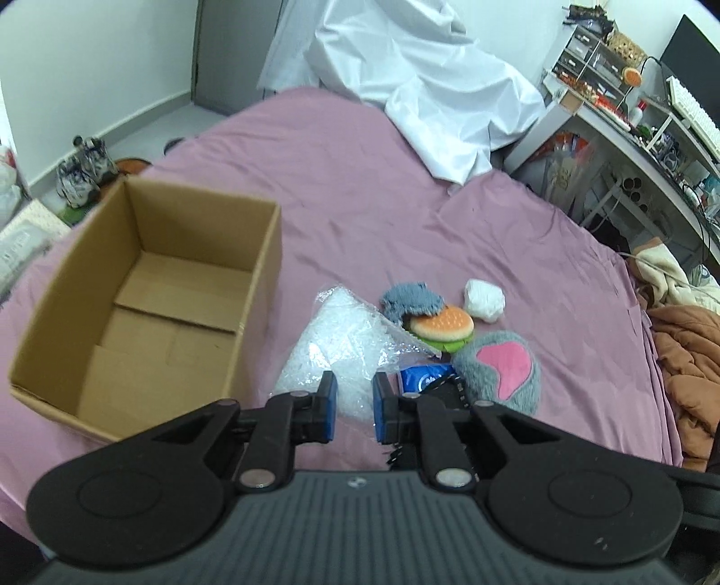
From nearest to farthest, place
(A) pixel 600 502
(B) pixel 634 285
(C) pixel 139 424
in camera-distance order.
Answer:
(A) pixel 600 502
(C) pixel 139 424
(B) pixel 634 285

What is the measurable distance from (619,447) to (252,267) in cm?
48.8

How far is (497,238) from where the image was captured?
45.3cm

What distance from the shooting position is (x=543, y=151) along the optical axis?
70.1 cm

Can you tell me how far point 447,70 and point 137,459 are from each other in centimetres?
84.1

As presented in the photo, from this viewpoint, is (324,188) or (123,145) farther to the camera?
(123,145)

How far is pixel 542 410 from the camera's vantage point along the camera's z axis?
29.6cm

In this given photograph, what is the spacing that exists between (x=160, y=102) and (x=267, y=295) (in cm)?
148.5

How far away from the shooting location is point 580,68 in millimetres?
566

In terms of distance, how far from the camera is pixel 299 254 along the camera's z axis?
0.341 metres

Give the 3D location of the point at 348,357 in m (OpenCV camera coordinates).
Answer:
(-0.004, 0.026, 0.154)

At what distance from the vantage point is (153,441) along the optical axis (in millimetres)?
65

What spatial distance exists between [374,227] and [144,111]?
136.9cm

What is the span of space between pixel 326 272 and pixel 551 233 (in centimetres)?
40.8

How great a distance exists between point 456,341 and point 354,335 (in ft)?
0.509

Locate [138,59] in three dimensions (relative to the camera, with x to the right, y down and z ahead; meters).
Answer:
(-0.868, -0.964, 0.859)

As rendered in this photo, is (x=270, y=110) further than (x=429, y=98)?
No

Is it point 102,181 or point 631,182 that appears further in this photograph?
point 102,181

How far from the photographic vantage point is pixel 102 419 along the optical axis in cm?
20.0

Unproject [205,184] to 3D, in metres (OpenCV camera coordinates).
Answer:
(-0.185, -0.144, 0.367)

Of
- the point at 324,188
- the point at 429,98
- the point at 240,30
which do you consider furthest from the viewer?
the point at 240,30

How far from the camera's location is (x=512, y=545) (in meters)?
0.040

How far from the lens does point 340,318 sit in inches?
6.65
